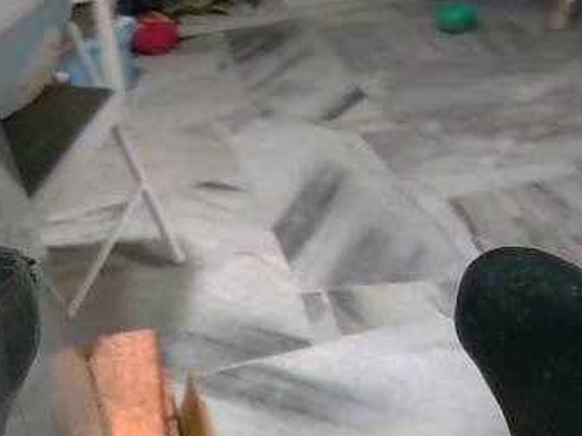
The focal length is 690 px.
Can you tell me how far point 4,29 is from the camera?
85.8 centimetres

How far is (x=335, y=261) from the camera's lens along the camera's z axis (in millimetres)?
1348

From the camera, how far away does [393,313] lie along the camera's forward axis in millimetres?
1219

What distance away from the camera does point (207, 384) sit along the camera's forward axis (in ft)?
3.578

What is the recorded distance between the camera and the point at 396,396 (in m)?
1.065

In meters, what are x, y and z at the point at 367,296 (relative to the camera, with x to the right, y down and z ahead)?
(0.136, 0.143, 1.259)

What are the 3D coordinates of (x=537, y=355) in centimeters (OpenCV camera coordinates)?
(3.0, 1.7, 8.7)

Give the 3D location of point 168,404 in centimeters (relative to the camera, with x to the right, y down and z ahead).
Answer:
(-16.3, 24.9, 89.7)

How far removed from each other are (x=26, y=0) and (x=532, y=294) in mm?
937

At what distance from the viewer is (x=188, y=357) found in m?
1.142

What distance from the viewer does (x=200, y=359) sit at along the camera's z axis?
1.138 metres

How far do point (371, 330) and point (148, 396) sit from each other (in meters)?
0.468

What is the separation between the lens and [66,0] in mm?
1060

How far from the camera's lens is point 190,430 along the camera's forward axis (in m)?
0.964
